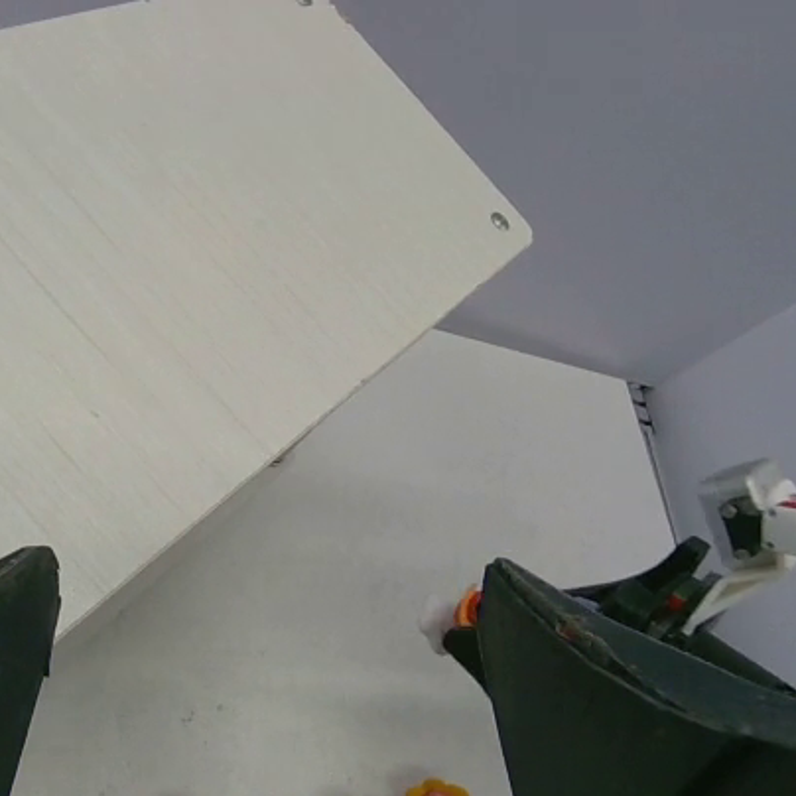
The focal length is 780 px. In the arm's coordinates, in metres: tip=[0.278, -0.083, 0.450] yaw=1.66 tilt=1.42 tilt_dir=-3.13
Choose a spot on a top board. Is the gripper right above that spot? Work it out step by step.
Top board: at (12, 286)
Spot straight below the gripper: (127, 680)
Error right in the image ~ -0.055 m
Error up in the image ~ 0.121 m
Image right, in the arm's axes = (cos(yaw), sin(yaw)) = (cos(1.66), sin(1.66)) = (-0.089, 0.996)
Image up, in the arm's axes = (-sin(yaw), cos(yaw)) = (-0.996, -0.089)
Move = error right * image right + error up * image up = -0.055 * (-0.089, 0.996) + 0.121 * (-0.996, -0.089) = (-0.116, -0.066) m
Goal = tip + move = (0.278, -0.083) + (-0.116, -0.066) = (0.162, -0.149) m
Length of the move = sqrt((-0.116)**2 + (-0.066)**2) = 0.133 m
Lined up (within 0.02 m)? 0.133 >= 0.02, so no
